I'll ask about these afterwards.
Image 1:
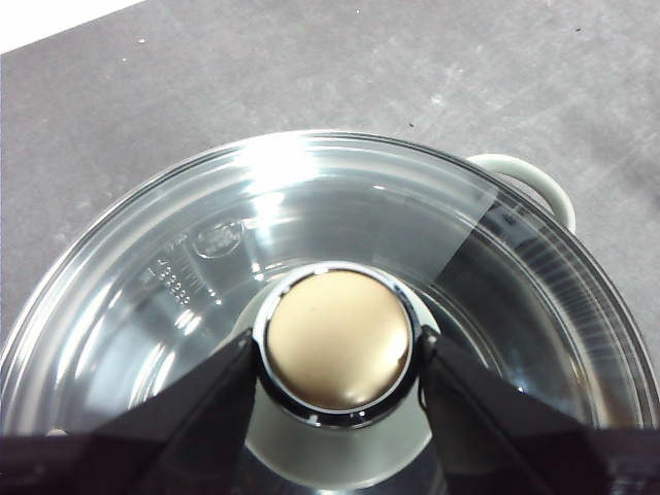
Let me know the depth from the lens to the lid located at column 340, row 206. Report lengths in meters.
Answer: 0.241 m
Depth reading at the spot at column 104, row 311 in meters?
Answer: 0.197 m
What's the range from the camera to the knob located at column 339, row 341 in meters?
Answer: 0.115 m
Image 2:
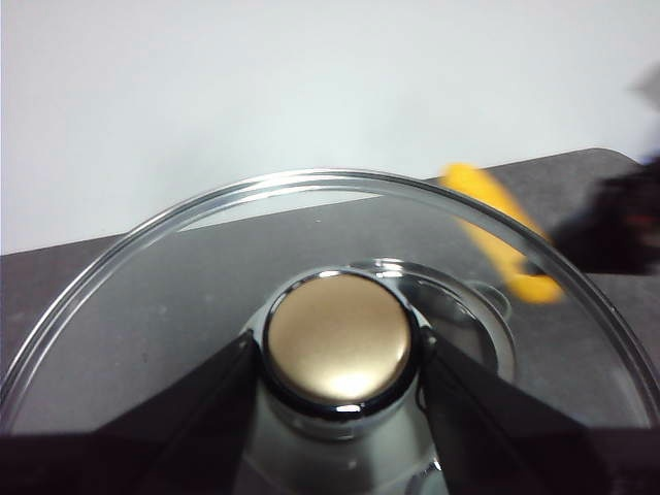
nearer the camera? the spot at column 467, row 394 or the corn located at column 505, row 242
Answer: The spot at column 467, row 394
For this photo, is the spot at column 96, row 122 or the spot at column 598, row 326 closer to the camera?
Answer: The spot at column 598, row 326
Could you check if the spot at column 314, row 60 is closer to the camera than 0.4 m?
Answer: No
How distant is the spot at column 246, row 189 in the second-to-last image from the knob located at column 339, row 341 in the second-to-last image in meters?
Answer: 0.132 m
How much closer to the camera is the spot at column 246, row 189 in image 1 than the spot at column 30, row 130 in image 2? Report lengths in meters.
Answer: 0.398 m
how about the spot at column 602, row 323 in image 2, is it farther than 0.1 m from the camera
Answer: Yes
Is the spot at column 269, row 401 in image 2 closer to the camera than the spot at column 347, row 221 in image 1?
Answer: Yes
